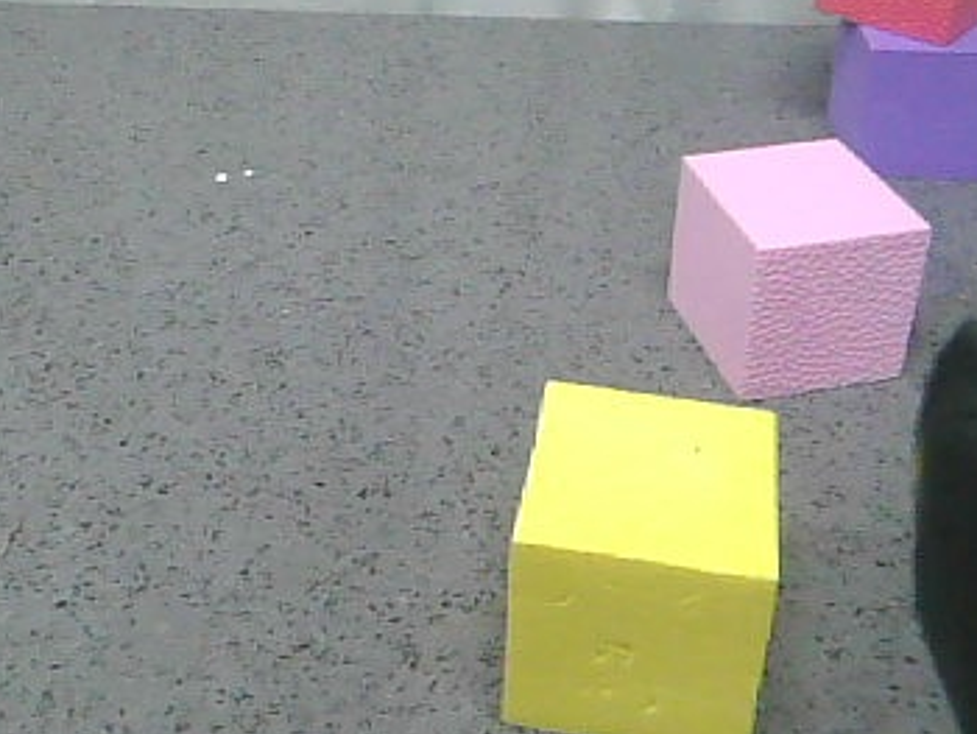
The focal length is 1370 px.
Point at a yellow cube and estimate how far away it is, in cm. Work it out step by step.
Pixel: (649, 526)
Endpoints: (513, 553), (773, 590)
Size in the image = sqrt((773 - 513)^2 + (590 - 553)^2) = 263 px
True size ≈ 5.8 cm
Distance from the camera = focal length * true size / size in the image = 1370 * 5.8 / 263 = 30.2 cm
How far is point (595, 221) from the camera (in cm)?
55.2
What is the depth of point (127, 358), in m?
0.467
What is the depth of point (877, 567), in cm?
39.0
